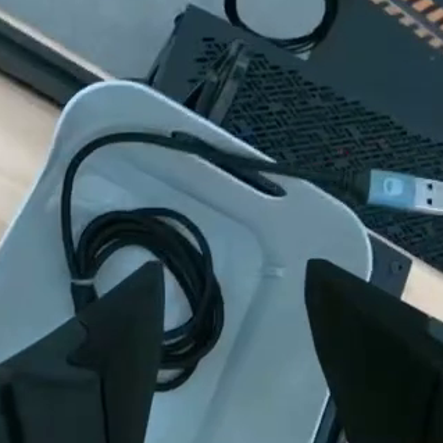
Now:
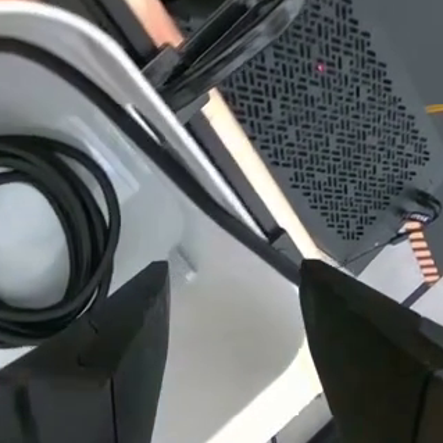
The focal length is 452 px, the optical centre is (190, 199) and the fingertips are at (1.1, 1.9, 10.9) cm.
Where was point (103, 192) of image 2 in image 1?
[192, 234]
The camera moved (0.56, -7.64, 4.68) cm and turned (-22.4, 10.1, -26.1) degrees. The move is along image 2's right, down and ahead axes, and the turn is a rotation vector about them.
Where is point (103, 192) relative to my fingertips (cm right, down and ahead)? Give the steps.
In image 1: (192, 234)
Lens distortion: small
Corrected for the turn = (192, 234) rotated by (22.4, -10.1, 26.1) degrees = (137, 35)
Shift in y = 35 - 192 = -157 px
Pixels from centre = 35 - 199 = -164 px
Depth = (focal length * move down - pixels from centre * move ahead) / shift = (452 * (-7.64) - (-164) * 4.68) / (-157) = (-3453.28 - (-767.52)) / (-157) = -2685.76 / (-157) = 17.1 cm
Right of the camera = (x - centre x) * depth / focal length = (103 - 190) * 17.1 / 452 = -3.3 cm
Down from the camera = (y - centre y) * depth / focal length = (192 - 199) * 17.1 / 452 = -0.3 cm
From the fingertips = (right, down, depth) - fingertips = (-3.3, -0.3, 17.1) - (1.1, 1.9, 10.9) = (-4.4, -2.2, 6.2) cm
Is that point where the fingertips would close? no
